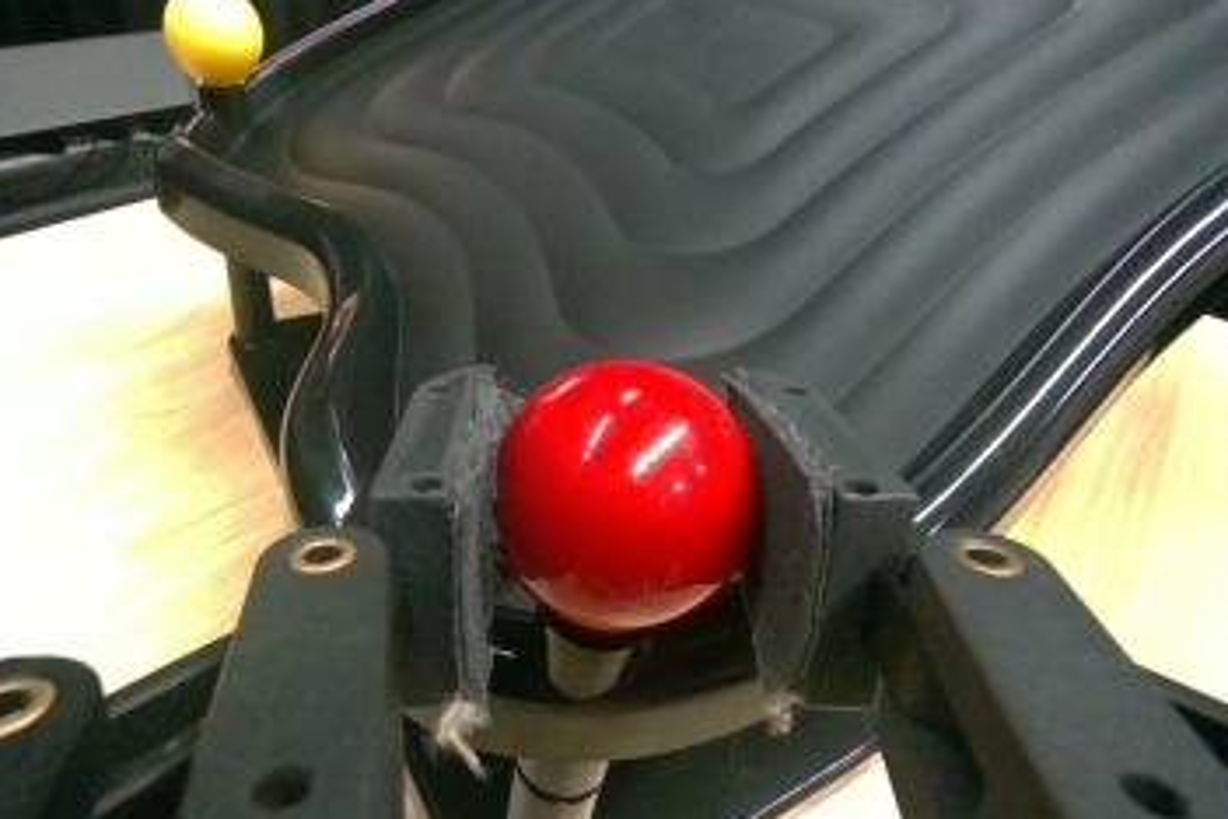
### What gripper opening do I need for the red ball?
Around 0.030m across.

